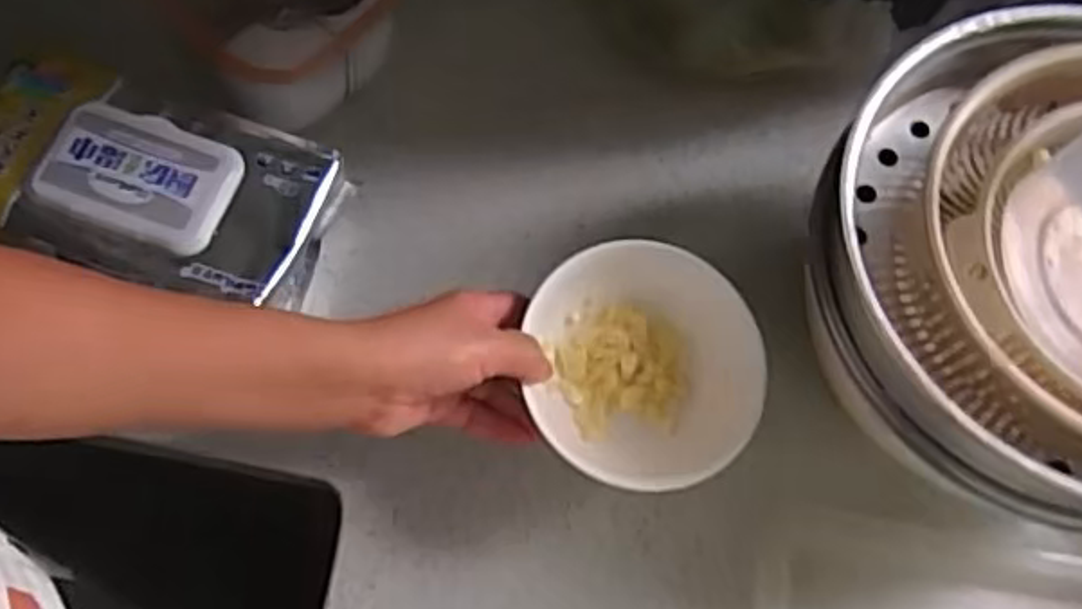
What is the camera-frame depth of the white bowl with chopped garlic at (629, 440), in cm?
54.0
